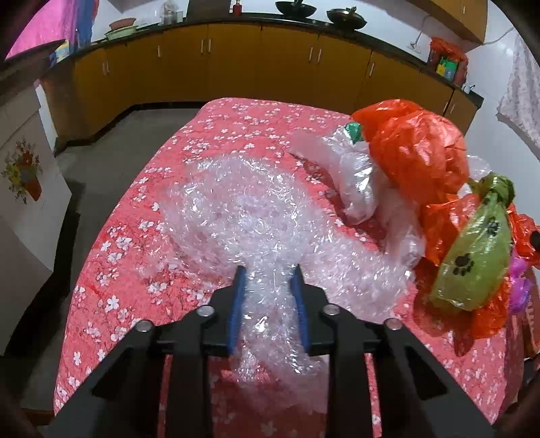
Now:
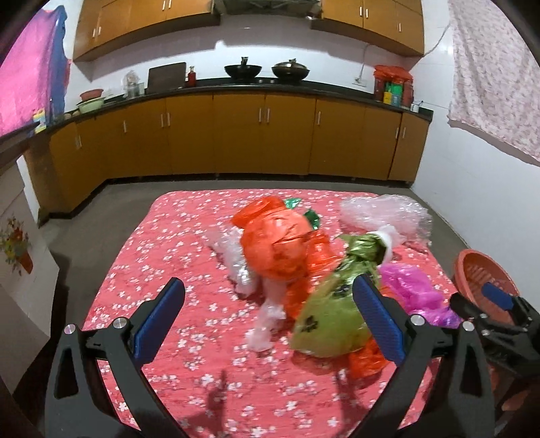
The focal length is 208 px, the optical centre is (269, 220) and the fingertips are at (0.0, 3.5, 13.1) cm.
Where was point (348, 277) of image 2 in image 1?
[496, 214]
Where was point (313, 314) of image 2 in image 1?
[469, 252]
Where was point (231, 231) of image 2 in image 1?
[332, 136]
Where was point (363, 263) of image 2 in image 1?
[501, 204]
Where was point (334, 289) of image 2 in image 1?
[487, 226]
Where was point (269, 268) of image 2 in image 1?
[437, 178]
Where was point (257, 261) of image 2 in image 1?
[418, 166]
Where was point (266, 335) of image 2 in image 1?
[402, 276]
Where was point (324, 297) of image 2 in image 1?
[479, 233]
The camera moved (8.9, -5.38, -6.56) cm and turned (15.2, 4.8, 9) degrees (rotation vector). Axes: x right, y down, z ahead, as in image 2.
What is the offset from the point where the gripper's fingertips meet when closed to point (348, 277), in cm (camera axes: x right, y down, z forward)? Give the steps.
Same point in image 1: (496, 214)
Lens distortion: too large to triangulate
Depth by eye ≈ 16.0 cm
Right of the camera ≈ 6.5 cm
Down from the camera ≈ 4.8 cm
From the fingertips = (right, down, depth) − fingertips = (6.5, 4.8, 16.0) − (0.0, 3.5, 13.1) = (6.5, 1.3, 2.9) cm
Between the fingers? no
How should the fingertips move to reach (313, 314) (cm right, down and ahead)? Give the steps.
Same point in image 1: (469, 252)
Lens distortion: too large to triangulate
Depth by eye ≈ 15.4 cm
Right of the camera ≈ 3.6 cm
Down from the camera ≈ 7.7 cm
From the fingertips = (right, down, depth) − fingertips = (3.6, 7.7, 15.4) − (0.0, 3.5, 13.1) = (3.6, 4.2, 2.3) cm
Between the fingers? no
